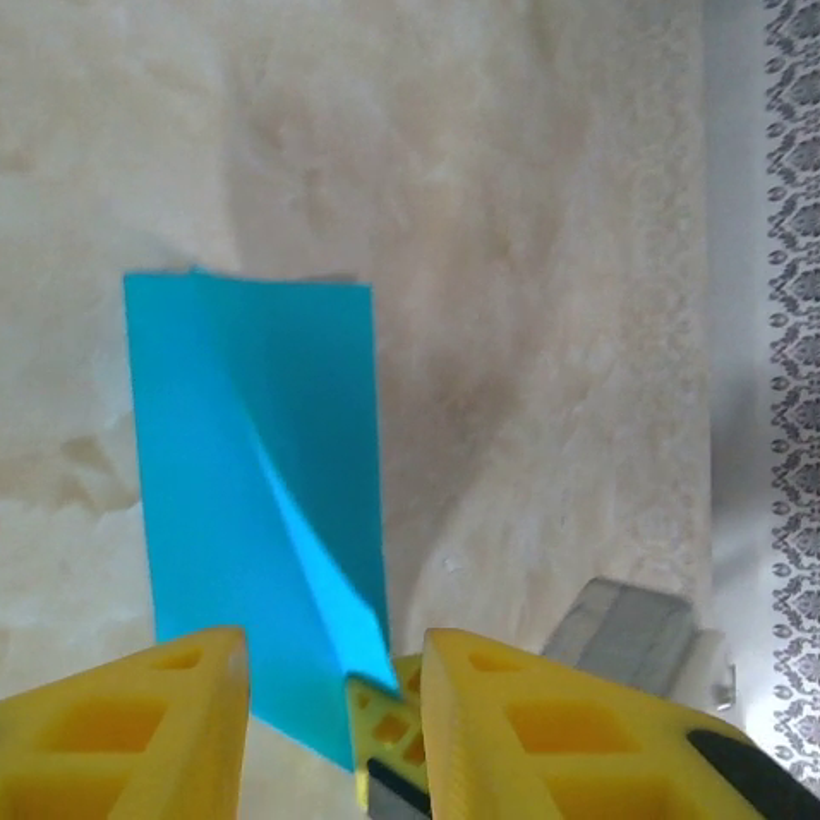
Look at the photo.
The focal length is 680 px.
- How far is the teal-blue paper sheet at (251, 373) beyond where the jaws currently end, along the gripper axis, in mm? Answer in JSON.
- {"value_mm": 121}
- Do I correct left or right to get aligned with the teal-blue paper sheet at (251, 373)? Answer in JSON.
- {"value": "left"}
